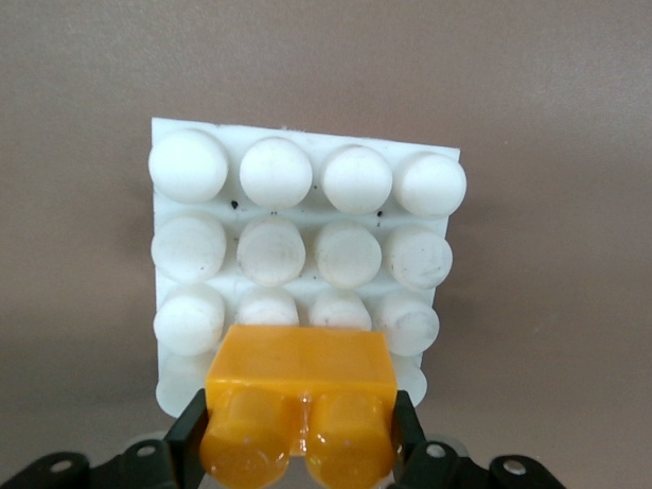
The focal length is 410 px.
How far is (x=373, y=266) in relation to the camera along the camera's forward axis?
0.561ft

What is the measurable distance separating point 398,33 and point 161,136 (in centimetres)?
10.3

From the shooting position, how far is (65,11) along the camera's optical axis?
148 millimetres

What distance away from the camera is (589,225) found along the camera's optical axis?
8.17 inches

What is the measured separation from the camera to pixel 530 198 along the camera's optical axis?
19.8cm

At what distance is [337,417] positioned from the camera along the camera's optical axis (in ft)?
0.400

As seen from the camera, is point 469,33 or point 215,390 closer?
point 215,390

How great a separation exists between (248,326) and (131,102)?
0.322 feet

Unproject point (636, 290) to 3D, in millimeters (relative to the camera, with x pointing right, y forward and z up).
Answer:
(172, 224, -25)

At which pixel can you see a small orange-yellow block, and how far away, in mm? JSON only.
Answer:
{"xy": [301, 402], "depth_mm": 130}

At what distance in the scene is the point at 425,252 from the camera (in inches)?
6.97

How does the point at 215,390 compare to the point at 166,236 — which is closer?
the point at 215,390

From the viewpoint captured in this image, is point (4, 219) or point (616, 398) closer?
point (4, 219)

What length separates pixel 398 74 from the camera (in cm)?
17.3

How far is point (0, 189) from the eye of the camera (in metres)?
0.162

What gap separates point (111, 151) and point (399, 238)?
0.402ft

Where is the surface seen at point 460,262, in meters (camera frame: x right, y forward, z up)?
(0.067, 0.202, -0.009)

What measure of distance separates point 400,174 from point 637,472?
0.888 feet
